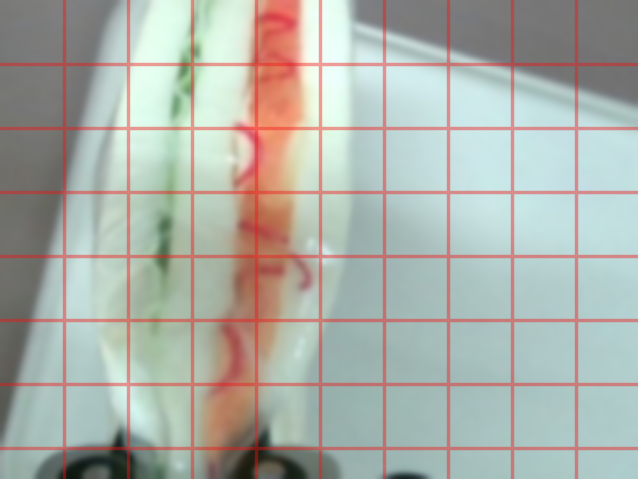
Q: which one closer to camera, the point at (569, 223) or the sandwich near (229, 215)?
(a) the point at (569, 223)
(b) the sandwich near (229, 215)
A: (b) the sandwich near (229, 215)
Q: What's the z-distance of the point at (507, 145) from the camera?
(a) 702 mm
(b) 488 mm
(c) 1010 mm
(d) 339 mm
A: (d) 339 mm
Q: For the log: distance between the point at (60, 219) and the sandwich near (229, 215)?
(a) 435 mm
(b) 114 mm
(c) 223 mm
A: (c) 223 mm
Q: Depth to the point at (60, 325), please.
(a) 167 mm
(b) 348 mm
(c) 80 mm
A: (b) 348 mm
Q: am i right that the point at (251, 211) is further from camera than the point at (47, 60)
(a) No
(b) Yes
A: (a) No
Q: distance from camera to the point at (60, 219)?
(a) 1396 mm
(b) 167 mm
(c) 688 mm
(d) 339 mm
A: (d) 339 mm
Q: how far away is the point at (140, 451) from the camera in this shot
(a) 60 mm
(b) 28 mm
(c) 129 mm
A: (c) 129 mm
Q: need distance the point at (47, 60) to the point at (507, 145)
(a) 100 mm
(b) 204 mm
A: (b) 204 mm
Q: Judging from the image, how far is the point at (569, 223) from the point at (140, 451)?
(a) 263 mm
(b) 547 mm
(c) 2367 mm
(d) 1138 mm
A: (a) 263 mm
